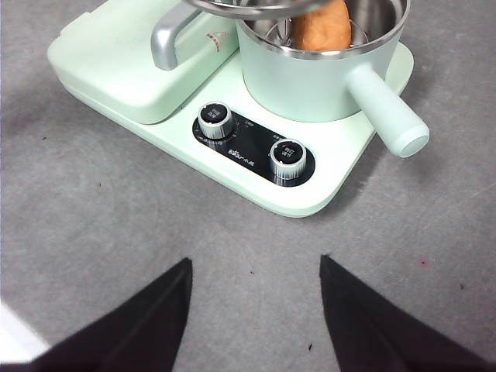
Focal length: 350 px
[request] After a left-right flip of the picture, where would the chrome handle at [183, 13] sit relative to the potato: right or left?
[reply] Right.
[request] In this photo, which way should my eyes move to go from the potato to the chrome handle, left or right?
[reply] Left.
